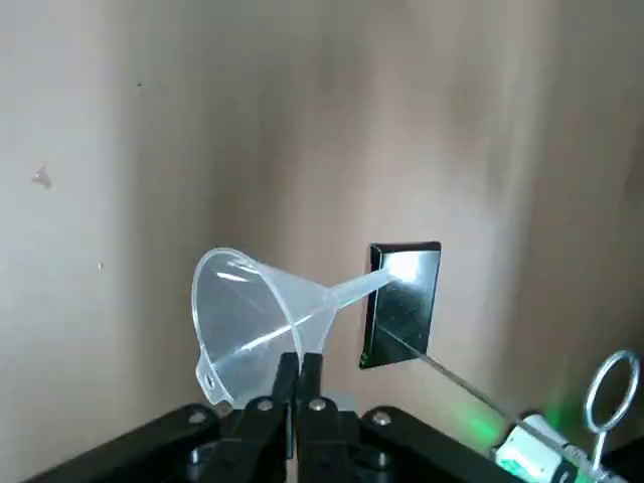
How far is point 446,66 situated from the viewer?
0.59m

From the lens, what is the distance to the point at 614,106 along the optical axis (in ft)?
2.59

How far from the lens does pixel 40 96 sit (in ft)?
1.26

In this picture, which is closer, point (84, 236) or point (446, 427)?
point (84, 236)

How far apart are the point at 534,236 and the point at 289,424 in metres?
0.78

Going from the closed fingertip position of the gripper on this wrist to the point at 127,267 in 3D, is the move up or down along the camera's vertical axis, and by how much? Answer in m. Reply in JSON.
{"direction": "up", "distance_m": 0.027}

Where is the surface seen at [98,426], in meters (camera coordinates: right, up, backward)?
(-0.281, -0.223, -0.482)

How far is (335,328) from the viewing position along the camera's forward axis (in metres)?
0.61

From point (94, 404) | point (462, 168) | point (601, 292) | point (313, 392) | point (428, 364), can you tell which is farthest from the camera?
point (601, 292)

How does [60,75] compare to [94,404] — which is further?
[94,404]

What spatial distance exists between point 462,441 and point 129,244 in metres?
0.76

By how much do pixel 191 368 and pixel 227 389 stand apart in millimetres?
319

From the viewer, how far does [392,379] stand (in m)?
0.69

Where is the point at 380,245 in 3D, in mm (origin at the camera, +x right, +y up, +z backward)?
(88, 3, -606)

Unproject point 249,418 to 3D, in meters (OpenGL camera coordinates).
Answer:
(-0.020, -0.045, -0.103)

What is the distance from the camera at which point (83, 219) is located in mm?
425

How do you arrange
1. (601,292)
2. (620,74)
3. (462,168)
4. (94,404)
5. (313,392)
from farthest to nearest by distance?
1. (601,292)
2. (620,74)
3. (462,168)
4. (94,404)
5. (313,392)

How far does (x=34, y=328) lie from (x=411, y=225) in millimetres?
516

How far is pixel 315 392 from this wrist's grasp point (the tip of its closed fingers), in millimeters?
37

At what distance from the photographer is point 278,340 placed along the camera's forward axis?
0.24 meters

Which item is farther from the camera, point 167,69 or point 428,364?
point 428,364

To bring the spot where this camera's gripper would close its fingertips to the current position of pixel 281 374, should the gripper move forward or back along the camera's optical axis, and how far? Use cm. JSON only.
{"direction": "back", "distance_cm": 2.4}

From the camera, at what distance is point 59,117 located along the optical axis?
39.5cm

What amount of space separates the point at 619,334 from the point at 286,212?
1.00 meters

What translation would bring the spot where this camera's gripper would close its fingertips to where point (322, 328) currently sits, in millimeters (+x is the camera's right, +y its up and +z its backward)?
(8, 11, -35)

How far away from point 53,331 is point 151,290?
11.1 cm

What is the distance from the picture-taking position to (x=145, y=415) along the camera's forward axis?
0.51 metres
